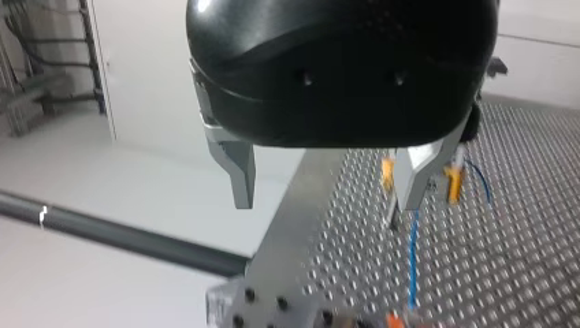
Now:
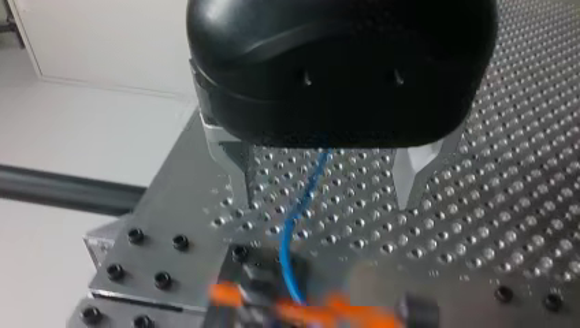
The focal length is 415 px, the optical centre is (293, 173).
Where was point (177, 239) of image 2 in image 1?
[279, 300]
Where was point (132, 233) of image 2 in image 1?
[247, 292]
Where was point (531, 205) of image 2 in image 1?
[555, 302]
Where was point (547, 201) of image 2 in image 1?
[569, 300]
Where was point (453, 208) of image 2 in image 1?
[491, 299]
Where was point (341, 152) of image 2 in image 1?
[399, 243]
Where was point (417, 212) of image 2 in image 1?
[462, 299]
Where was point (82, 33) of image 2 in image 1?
[159, 108]
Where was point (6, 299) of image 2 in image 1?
out of view
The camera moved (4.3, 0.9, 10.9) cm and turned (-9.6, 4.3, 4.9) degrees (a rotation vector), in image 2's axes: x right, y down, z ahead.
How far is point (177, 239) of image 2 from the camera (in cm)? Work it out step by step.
Same point in image 1: (279, 300)
Lens distortion: small
With the camera's turn undone = (279, 300) rotated by (9.6, -4.3, -4.9) degrees = (256, 229)
Disparity in x = 256 - 177 = 79 px
Pixels from centre = 256 - 293 = -37 px
Depth = (focal length · move right - pixels from centre · move ahead) / disparity = (415 · 4.3 - (-37) · 10.9) / 79 = (1784.5 - (-403.3)) / 79 = 2187.8 / 79 = 27.7 cm
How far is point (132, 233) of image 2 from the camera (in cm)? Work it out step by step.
Same point in image 1: (247, 292)
Lens distortion: small
With the camera's turn undone = (247, 292) rotated by (9.6, -4.3, -4.9) degrees = (224, 225)
Disparity in x = 224 - 132 = 92 px
Pixels from centre = 224 - 293 = -69 px
Depth = (focal length · move right - pixels from centre · move ahead) / disparity = (415 · 4.3 - (-69) · 10.9) / 92 = (1784.5 - (-752.1)) / 92 = 2536.6 / 92 = 27.6 cm
